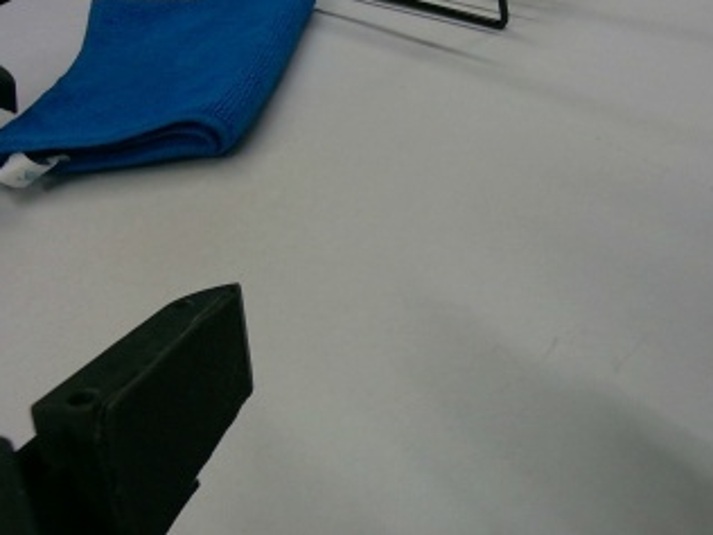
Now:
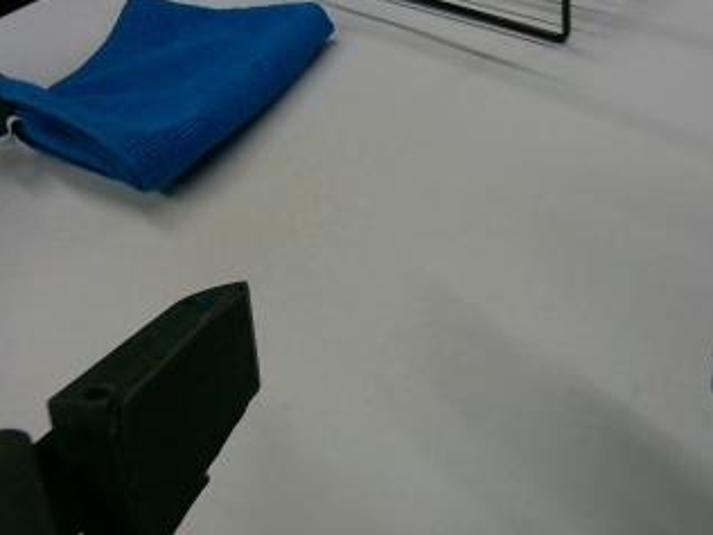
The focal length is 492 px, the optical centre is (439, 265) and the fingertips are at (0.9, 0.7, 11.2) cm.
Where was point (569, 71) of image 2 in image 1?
[513, 56]
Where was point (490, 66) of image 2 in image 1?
[436, 54]
